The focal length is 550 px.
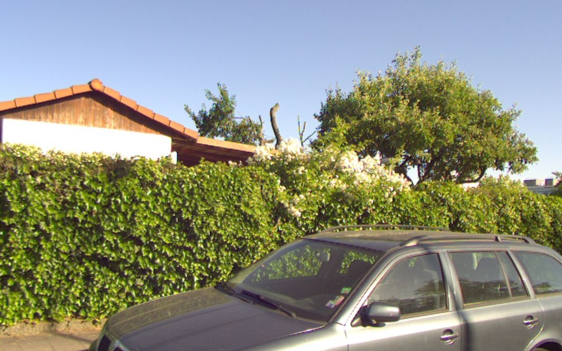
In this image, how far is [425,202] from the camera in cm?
889

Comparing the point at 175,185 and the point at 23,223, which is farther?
the point at 175,185

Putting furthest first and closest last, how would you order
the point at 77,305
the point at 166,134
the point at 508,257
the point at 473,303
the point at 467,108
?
the point at 467,108 > the point at 166,134 > the point at 77,305 > the point at 508,257 > the point at 473,303

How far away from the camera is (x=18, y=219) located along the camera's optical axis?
557cm

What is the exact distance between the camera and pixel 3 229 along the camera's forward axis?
569 cm

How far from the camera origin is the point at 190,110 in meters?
17.9

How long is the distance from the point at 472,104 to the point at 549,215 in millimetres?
3129

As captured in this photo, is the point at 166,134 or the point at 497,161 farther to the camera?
the point at 497,161

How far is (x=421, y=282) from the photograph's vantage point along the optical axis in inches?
171

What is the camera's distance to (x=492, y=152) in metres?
12.8

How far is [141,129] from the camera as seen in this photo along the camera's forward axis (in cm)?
1079

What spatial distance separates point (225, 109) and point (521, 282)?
45.8ft

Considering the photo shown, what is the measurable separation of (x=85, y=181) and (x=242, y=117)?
12.2 m

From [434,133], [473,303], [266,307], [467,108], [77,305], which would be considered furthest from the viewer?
[467,108]

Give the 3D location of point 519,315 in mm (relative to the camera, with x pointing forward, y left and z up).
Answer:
(4417, -1847, -1054)

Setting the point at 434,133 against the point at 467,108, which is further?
the point at 467,108

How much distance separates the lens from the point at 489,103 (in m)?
12.6

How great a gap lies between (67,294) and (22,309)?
51 centimetres

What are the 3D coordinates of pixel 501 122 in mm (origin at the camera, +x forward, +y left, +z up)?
(12687, -4745, 1077)

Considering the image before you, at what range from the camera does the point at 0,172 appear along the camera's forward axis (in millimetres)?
5662

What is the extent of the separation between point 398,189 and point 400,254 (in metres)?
4.74

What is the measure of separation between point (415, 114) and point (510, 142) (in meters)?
2.91

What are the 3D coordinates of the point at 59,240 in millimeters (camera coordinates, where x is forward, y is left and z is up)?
(5821, 2457, -684)
